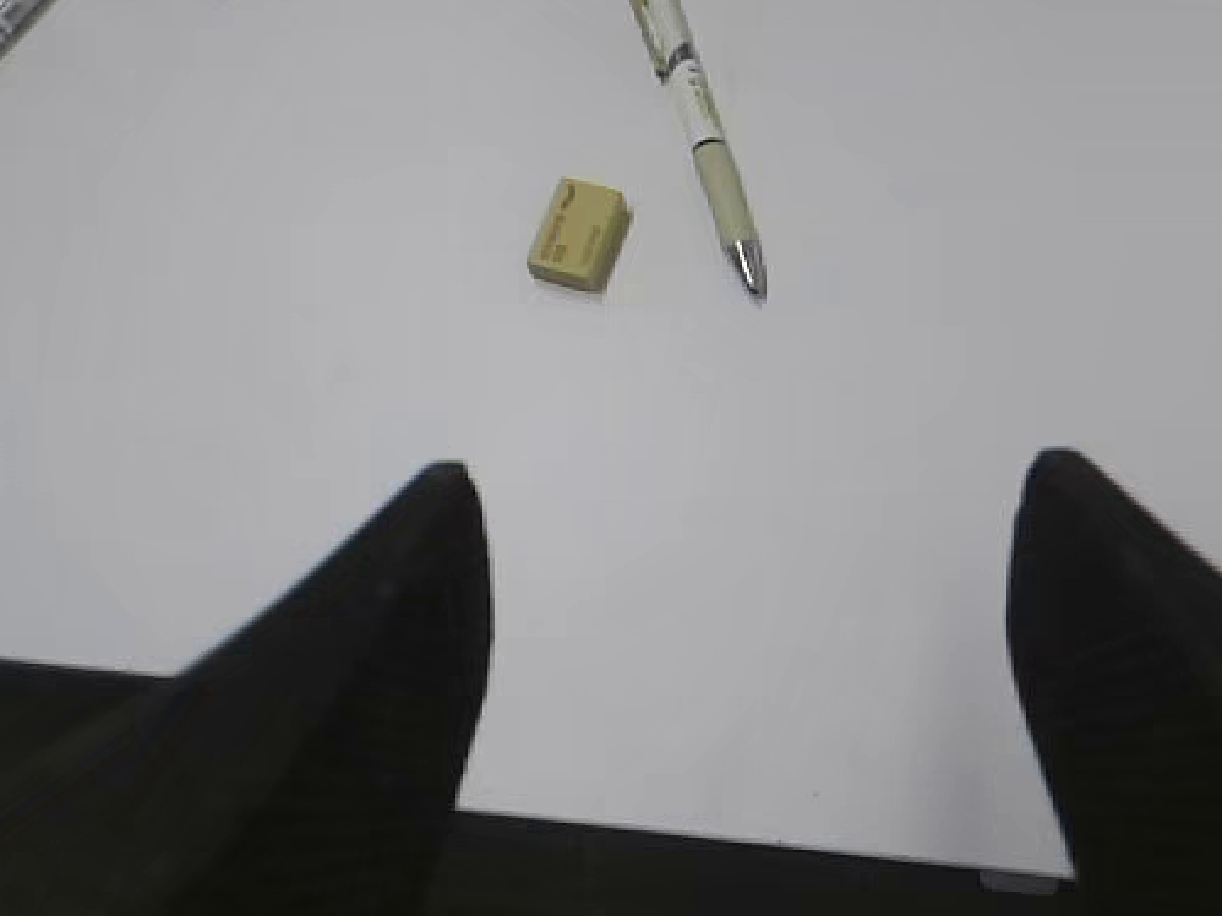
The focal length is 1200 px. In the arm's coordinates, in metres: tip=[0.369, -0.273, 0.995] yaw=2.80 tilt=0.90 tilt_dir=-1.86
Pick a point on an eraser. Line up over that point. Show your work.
Eraser: pixel (584, 226)
Spot straight below the gripper: (795, 771)
Gap right in the picture ~ -0.060 m
Gap up in the picture ~ 0.157 m
Picture right, in the arm's axes = (cos(yaw), sin(yaw)) = (cos(2.80), sin(2.80)) = (-0.942, 0.335)
Picture up, in the arm's axes = (-sin(yaw), cos(yaw)) = (-0.335, -0.942)
Move = gap right * picture right + gap up * picture up = -0.060 * (-0.942, 0.335) + 0.157 * (-0.335, -0.942) = (0.004, -0.168) m
Goal = tip + move = (0.369, -0.273) + (0.004, -0.168) = (0.373, -0.441) m
Distance to move = sqrt(0.004**2 + (-0.168)**2) = 0.168 m
Lined up to begin with (within 0.02 m)? 0.168 >= 0.02, so no
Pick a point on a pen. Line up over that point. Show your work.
Pen: pixel (655, 1)
Spot straight below the gripper: (795, 771)
Gap right in the picture ~ -0.041 m
Gap up in the picture ~ 0.247 m
Picture right, in the arm's axes = (cos(yaw), sin(yaw)) = (cos(2.80), sin(2.80)) = (-0.942, 0.335)
Picture up, in the arm's axes = (-sin(yaw), cos(yaw)) = (-0.335, -0.942)
Move = gap right * picture right + gap up * picture up = -0.041 * (-0.942, 0.335) + 0.247 * (-0.335, -0.942) = (-0.044, -0.246) m
Goal = tip + move = (0.369, -0.273) + (-0.044, -0.246) = (0.325, -0.519) m
Distance to move = sqrt((-0.044)**2 + (-0.246)**2) = 0.250 m
Lined up to begin with (within 0.02 m)? 0.250 >= 0.02, so no
